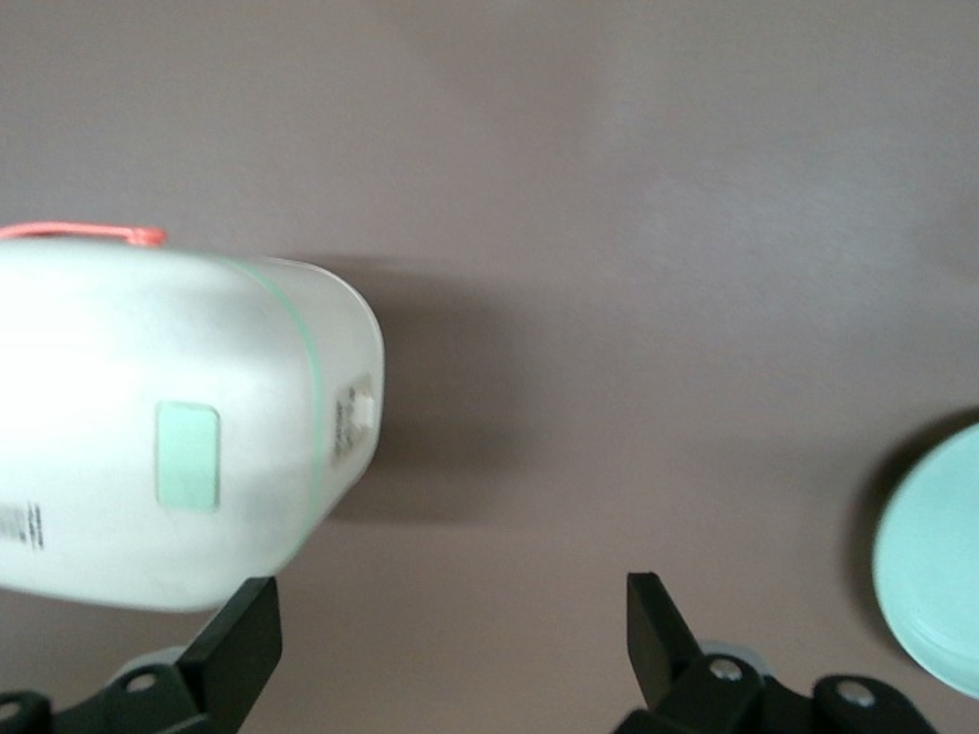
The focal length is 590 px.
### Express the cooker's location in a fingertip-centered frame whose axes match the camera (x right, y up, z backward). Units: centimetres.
(-15.0, 5.9, -7.6)

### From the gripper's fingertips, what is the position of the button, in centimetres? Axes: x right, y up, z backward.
(-11.4, 1.8, -8.1)

